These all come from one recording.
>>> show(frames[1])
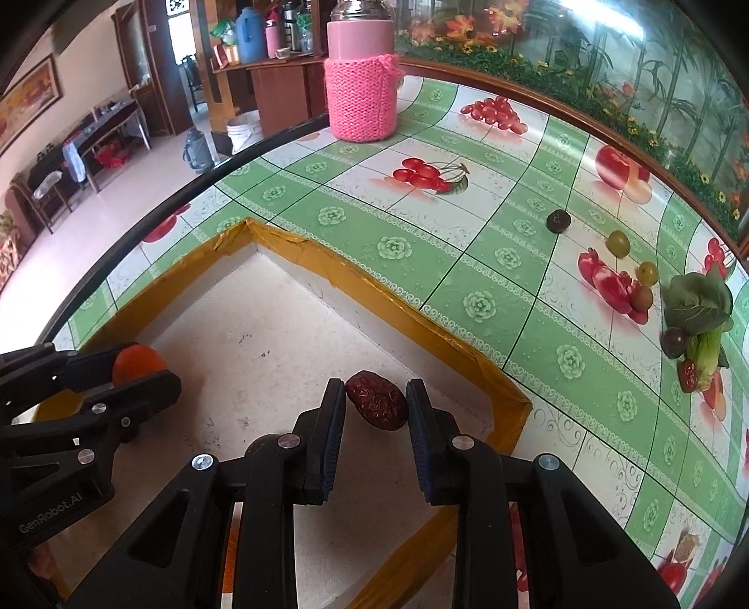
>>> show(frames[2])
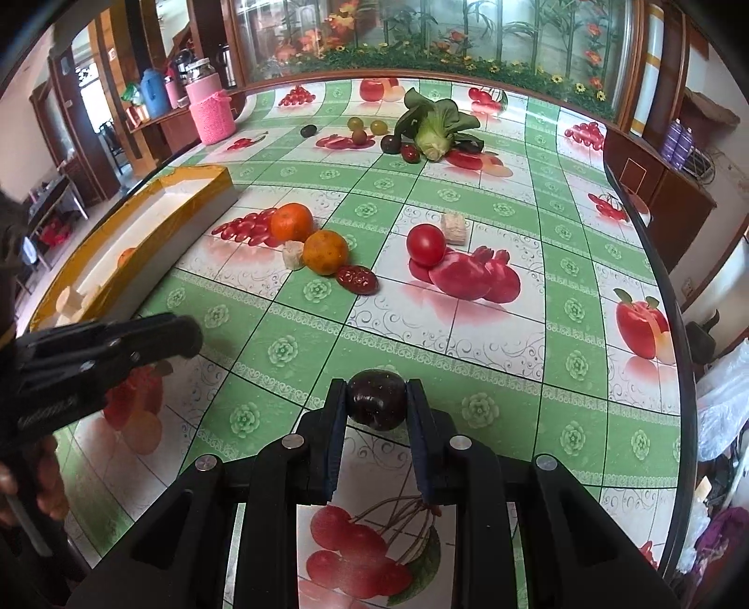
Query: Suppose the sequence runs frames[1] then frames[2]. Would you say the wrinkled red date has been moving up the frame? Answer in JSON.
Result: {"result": "yes"}
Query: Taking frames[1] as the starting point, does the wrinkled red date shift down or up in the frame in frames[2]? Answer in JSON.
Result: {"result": "up"}
